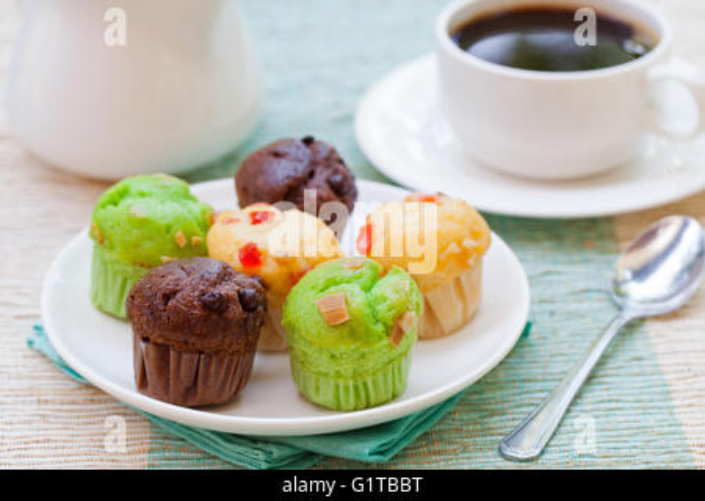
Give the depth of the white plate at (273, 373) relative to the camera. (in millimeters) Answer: Depth: 480 millimeters.
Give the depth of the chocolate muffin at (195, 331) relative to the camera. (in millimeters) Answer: Depth: 450 millimeters.
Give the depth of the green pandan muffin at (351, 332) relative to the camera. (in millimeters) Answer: Depth: 448 millimeters.
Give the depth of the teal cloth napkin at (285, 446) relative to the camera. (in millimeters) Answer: Depth: 451 millimeters.
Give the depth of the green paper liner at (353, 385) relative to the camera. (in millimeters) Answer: Depth: 452 millimeters.
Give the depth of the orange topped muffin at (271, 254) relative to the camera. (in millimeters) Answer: Depth: 482 millimeters.
